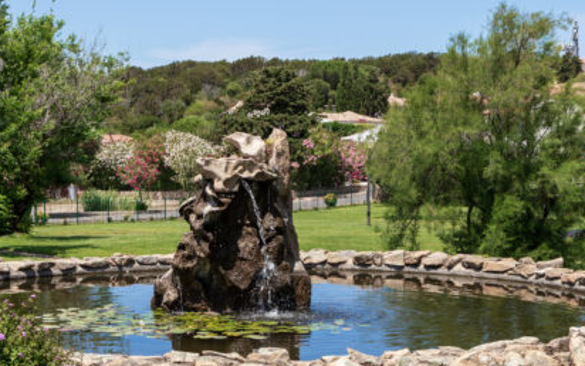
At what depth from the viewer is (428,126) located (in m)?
20.9

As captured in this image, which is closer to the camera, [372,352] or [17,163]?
[372,352]

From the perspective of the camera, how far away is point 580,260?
66.9ft

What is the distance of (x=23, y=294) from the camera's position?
54.6 feet

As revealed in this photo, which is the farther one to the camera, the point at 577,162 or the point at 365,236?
the point at 365,236

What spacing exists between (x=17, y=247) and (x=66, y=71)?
11670 millimetres

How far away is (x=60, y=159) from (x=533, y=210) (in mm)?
20812

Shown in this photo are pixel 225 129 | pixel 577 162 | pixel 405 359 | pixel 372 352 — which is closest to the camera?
pixel 405 359

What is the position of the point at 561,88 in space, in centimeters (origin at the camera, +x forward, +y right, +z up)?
(2075, 663, 232)

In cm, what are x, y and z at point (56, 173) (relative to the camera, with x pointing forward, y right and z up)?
(3412, -953, 37)

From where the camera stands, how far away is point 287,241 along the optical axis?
14272 millimetres

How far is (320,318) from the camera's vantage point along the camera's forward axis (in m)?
13.7

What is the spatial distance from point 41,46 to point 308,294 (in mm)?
18446

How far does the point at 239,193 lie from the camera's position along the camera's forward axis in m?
13.7

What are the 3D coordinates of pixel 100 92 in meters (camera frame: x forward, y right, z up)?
(34.87, -7.92, 3.71)

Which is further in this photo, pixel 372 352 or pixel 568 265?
pixel 568 265

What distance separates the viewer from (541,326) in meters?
13.1

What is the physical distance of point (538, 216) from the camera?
20.3 meters

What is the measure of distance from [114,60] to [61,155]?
5167 mm

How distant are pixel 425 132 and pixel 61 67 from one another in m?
20.9

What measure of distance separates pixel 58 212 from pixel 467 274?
34506 mm

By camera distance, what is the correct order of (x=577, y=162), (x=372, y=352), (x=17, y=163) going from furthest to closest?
(x=17, y=163)
(x=577, y=162)
(x=372, y=352)

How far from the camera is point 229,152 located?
14.6m
